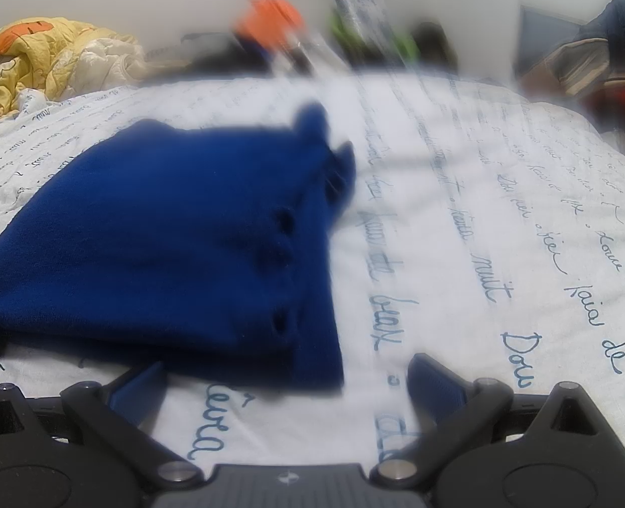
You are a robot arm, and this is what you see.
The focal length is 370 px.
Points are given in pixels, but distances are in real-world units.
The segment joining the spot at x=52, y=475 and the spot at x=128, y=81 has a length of 89.7 cm.
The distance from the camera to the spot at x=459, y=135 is 42.9 cm.
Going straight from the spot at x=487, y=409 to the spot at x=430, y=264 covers 14.4 cm.
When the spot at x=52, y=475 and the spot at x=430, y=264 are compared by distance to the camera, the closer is the spot at x=52, y=475.
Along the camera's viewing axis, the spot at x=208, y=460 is 11.3 cm out.
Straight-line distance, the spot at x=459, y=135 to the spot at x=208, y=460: 44.5 cm.
